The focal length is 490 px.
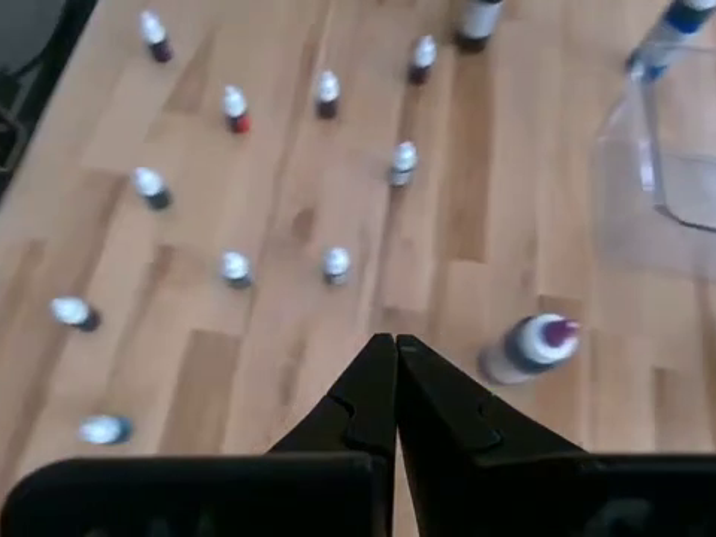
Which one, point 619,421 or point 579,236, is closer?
point 619,421

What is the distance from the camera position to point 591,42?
1.619 feet

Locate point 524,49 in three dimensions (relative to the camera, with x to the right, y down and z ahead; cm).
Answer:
(16.5, -21.7, 48.4)

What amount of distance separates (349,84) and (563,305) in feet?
0.897

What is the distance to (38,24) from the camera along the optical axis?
46.0 centimetres

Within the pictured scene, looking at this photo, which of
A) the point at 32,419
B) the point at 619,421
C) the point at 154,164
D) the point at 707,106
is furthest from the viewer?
the point at 707,106

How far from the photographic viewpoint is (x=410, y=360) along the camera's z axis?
0.091 metres

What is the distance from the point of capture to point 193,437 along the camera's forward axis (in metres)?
0.335

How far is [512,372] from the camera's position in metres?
0.318

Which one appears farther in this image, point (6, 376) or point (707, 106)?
point (707, 106)

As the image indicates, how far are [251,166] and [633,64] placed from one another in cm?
38.8

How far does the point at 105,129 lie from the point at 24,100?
0.260ft

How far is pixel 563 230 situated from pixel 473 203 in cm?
7.9

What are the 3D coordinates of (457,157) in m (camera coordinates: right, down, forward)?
(0.088, -0.099, 0.434)

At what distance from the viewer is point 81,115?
0.425m

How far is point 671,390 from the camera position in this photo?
37.1 centimetres

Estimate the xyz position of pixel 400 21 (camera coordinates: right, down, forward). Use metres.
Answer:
(0.043, -0.248, 0.487)

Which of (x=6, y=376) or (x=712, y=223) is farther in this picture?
(x=712, y=223)

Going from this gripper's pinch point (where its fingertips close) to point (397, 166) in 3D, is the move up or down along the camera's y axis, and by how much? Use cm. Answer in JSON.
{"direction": "up", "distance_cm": 10.3}

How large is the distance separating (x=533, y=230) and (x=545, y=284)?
4.8cm

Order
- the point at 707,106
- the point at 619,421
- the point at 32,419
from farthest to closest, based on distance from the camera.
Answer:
the point at 707,106, the point at 619,421, the point at 32,419

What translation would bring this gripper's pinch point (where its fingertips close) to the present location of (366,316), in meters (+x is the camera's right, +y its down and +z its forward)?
(-0.002, 0.019, 0.267)

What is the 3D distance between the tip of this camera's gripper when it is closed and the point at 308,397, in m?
0.257

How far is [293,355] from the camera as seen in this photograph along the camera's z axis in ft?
1.185

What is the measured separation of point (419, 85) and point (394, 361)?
420 millimetres

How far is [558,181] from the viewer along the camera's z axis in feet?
1.417

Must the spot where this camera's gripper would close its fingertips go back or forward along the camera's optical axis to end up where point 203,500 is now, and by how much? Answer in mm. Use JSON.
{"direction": "back", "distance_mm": 73}
